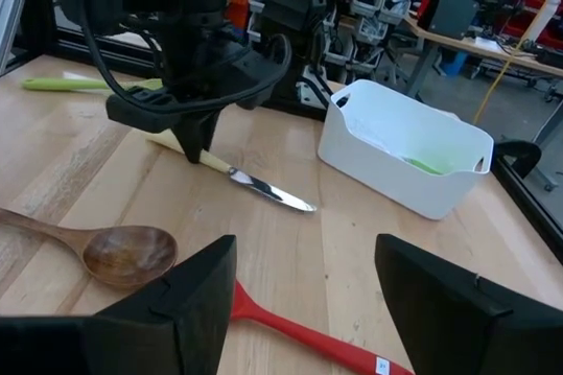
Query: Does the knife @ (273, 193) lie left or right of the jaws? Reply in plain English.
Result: Left!
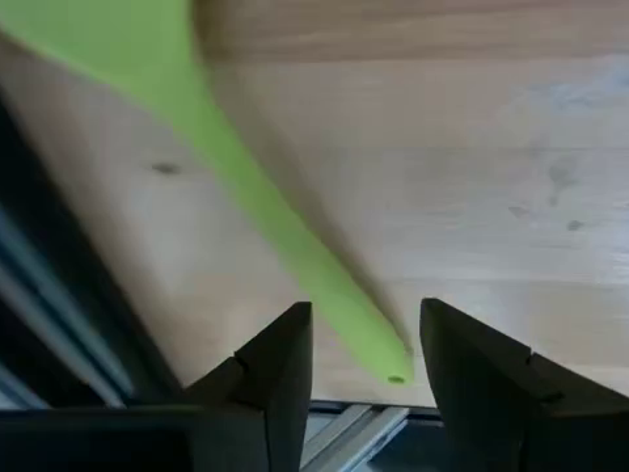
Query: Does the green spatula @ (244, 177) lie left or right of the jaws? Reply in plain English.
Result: Left!
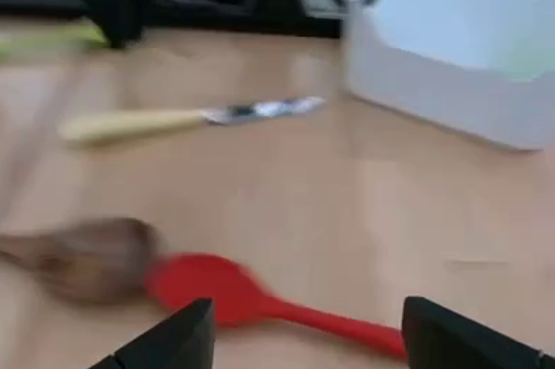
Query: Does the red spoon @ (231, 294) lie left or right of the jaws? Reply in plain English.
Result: Left!
